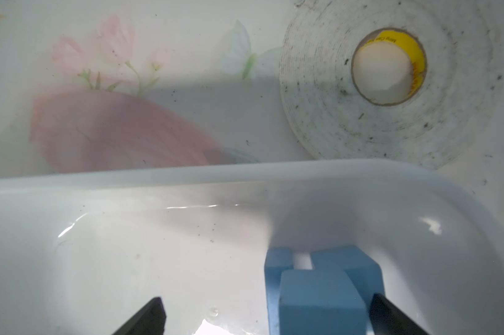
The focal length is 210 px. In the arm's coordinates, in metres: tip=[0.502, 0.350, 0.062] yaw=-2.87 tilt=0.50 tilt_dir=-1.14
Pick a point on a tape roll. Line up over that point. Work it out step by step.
Tape roll: at (386, 90)
Where the gripper would land: (265, 296)
Error right in the picture: about 0.070 m
Error up in the picture: about 0.107 m
Picture right, in the arm's axes = (cos(yaw), sin(yaw)) = (cos(-2.87), sin(-2.87)) = (-0.963, -0.268)
Picture up, in the arm's axes = (-sin(yaw), cos(yaw)) = (0.268, -0.963)
Move = error right * picture right + error up * picture up = 0.070 * (-0.963, -0.268) + 0.107 * (0.268, -0.963) = (-0.039, -0.122) m
Target = tip + move = (0.502, 0.350) + (-0.039, -0.122) = (0.463, 0.228) m
Length of the move = sqrt((-0.039)^2 + (-0.122)^2) = 0.128 m
Lined up to begin with (within 0.02 m)? 0.128 >= 0.02, so no
